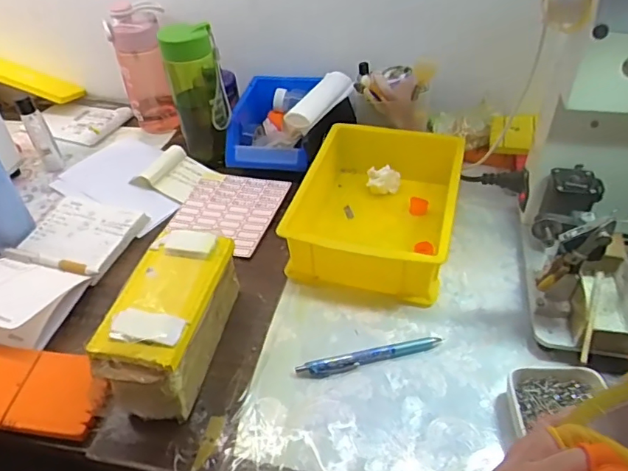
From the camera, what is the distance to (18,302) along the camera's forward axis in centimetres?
54.0

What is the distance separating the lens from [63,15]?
33.71 inches

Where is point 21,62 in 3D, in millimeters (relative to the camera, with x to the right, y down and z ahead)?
(-519, -308, 912)

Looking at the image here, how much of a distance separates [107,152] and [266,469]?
1.878 ft

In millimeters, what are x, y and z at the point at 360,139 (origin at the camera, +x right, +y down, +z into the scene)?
(62, -128, 686)

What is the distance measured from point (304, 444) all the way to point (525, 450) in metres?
0.228

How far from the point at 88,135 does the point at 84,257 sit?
0.295 meters

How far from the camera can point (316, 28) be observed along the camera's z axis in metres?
0.753

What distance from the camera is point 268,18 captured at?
0.760 meters

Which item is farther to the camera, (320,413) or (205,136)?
(205,136)

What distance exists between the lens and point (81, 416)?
472mm

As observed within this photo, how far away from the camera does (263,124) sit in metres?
0.790

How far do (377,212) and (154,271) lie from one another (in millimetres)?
295

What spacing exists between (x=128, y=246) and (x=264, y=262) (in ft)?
0.601

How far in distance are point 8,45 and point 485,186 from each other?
0.834 meters

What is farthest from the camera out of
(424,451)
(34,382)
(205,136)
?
(205,136)

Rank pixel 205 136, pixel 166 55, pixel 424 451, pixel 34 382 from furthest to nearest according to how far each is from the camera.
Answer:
pixel 205 136 → pixel 166 55 → pixel 34 382 → pixel 424 451

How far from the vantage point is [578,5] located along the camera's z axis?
44.0cm

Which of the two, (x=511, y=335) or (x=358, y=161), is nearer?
(x=511, y=335)

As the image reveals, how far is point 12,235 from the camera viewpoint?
2.117ft

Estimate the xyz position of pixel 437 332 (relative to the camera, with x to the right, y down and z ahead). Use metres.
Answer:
(0.124, 0.098, 0.518)

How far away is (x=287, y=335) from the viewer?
1.729 feet

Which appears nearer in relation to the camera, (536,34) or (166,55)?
(536,34)
